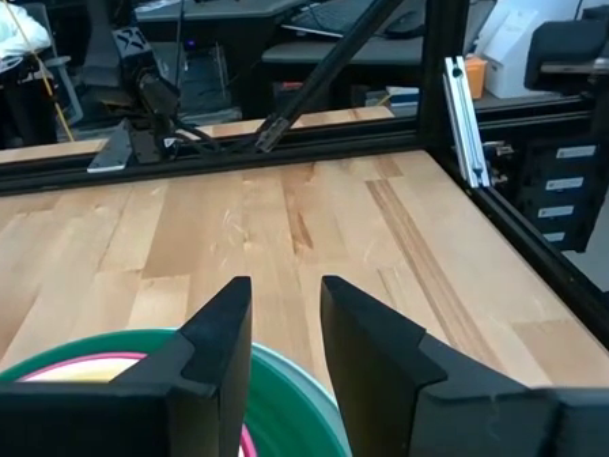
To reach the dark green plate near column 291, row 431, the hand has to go right.
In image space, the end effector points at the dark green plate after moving down.
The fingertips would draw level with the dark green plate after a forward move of 8 cm.
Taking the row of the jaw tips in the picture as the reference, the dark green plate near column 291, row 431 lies below it.
